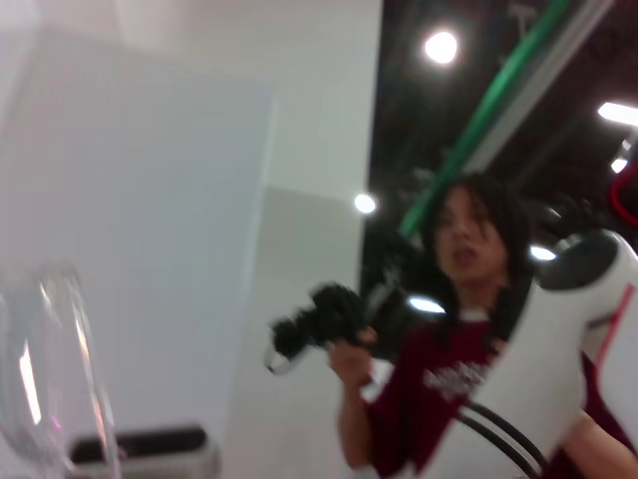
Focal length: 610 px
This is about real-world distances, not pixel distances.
Question: Distance between the spot at pixel (227, 25) and the spot at pixel (345, 133) please
Answer: around 53 cm

Question: Find the distance between the spot at pixel (345, 133) and the camera.
Answer: around 194 cm

Question: How far apart are the spot at pixel (437, 156) and the spot at pixel (90, 251) in real space, point to point?
Answer: around 315 cm

Question: I'd like the distance from the camera to the spot at pixel (235, 53).
Answer: around 196 cm

